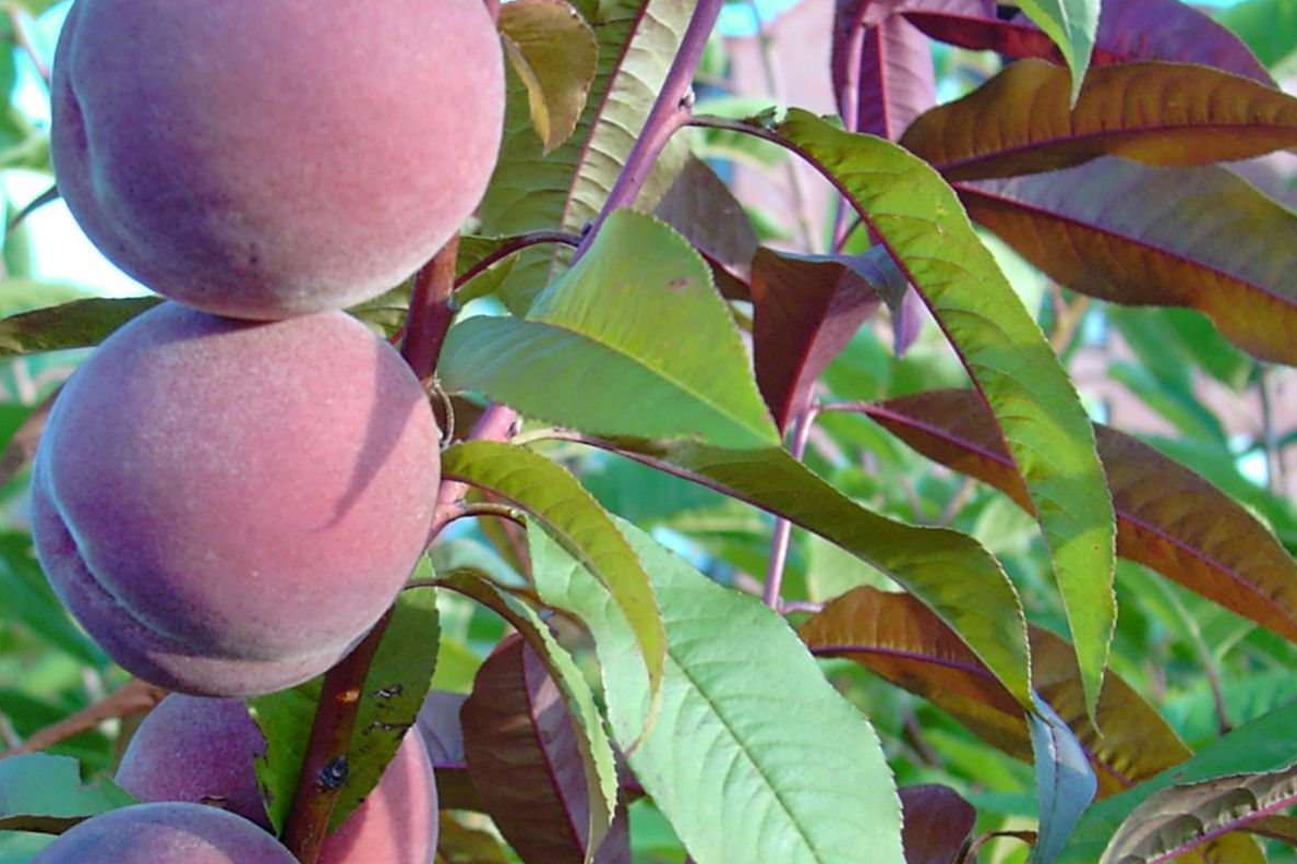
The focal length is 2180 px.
The peach at (276, 96) and the cluster of peaches at (253, 573): distance, in cm? 6.2
